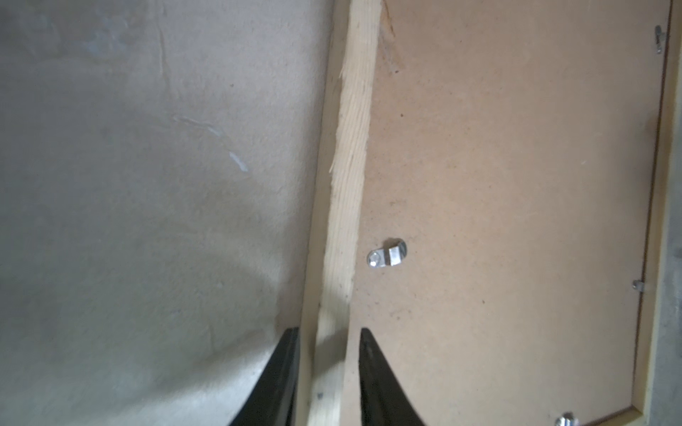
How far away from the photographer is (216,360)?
9.9 centimetres

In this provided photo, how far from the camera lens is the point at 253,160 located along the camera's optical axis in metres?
0.102

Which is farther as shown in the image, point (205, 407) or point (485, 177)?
point (485, 177)

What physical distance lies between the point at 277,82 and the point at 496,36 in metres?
0.140

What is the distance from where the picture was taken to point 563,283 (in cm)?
17.9

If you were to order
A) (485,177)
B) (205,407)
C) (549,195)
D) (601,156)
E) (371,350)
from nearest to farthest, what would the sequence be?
1. (371,350)
2. (205,407)
3. (485,177)
4. (549,195)
5. (601,156)

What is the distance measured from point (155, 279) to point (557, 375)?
272 millimetres

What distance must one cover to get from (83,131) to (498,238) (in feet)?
0.690

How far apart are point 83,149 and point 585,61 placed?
0.304m

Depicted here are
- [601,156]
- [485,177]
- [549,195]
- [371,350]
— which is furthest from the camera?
[601,156]

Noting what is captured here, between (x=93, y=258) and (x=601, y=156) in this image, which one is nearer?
(x=93, y=258)

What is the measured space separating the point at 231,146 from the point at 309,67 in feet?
0.160

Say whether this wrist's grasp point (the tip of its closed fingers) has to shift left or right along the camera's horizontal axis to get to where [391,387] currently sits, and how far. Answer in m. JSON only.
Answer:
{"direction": "right", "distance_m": 0.018}

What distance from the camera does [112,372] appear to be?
8.6 centimetres

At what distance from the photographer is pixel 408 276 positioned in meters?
0.129

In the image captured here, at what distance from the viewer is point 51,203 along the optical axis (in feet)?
0.258

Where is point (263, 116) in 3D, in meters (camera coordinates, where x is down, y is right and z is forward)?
(-0.036, -0.027, 0.102)

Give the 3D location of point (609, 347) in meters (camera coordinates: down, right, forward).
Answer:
(0.113, 0.242, 0.204)

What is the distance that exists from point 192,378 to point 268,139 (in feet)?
0.319

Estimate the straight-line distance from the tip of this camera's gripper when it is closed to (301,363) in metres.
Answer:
0.015

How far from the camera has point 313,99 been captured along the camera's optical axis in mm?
109

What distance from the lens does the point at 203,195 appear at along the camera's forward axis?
0.095 metres

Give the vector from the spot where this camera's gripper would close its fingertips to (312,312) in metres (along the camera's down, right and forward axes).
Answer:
(-0.010, -0.005, 0.003)

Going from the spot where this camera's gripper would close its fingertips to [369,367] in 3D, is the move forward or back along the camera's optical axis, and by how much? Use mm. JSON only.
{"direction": "back", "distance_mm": 22}

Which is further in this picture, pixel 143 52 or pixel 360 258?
pixel 360 258

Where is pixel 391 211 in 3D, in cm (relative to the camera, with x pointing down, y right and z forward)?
(0.3, 3.3, 12.4)

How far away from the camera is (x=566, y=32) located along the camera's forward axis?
168 millimetres
